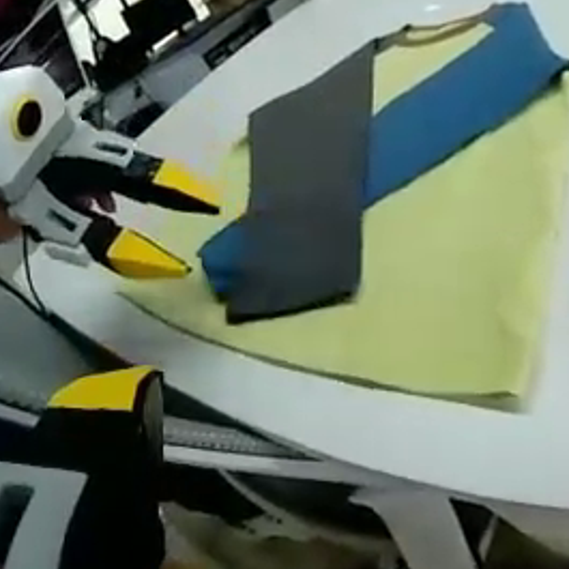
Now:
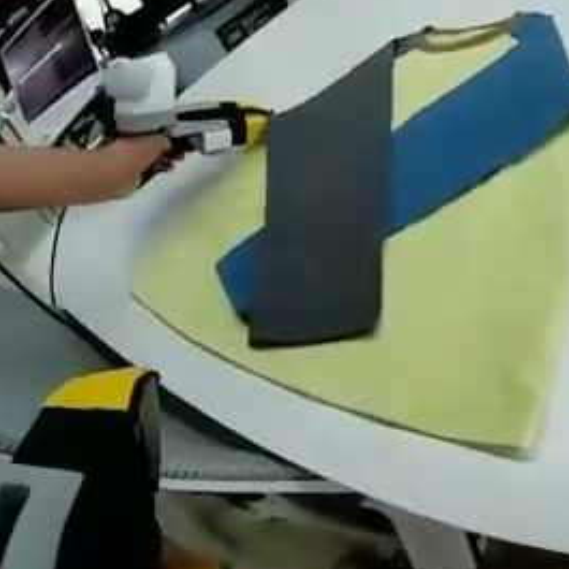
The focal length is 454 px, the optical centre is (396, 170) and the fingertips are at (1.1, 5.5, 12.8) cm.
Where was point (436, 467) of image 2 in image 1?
[423, 427]
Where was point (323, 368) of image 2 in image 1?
[301, 336]
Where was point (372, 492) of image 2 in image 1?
[355, 462]
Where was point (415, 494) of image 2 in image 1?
[400, 459]
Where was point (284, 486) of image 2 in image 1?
[262, 463]
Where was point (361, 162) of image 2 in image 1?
[341, 144]
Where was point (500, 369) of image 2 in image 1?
[486, 319]
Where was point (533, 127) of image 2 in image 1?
[510, 97]
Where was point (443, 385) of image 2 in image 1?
[426, 340]
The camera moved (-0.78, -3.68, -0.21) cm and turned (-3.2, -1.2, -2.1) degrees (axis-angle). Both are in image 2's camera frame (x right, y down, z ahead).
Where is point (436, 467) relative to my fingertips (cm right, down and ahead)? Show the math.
Match in image 1: (423, 427)
Lens distortion: too large to triangulate
Depth by eye ~ 16.7 cm
Right of the camera ~ 1.8 cm
Down from the camera ~ 12.9 cm
From the fingertips = (right, down, depth) - fingertips = (1.8, 12.9, 16.7) - (1.1, 5.5, 12.8) = (0.7, 7.4, 3.9) cm
If I closed now, would that point be between the fingertips? no
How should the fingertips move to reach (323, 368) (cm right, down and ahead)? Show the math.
Match in image 1: (301, 336)
Lens distortion: too large to triangulate
Depth by eye ~ 23.2 cm
Right of the camera ~ -4.0 cm
Down from the camera ~ 10.9 cm
From the fingertips = (right, down, depth) - fingertips = (-4.0, 10.9, 23.2) - (1.1, 5.5, 12.8) = (-5.1, 5.4, 10.4) cm
If I closed now, would that point be between the fingertips? no
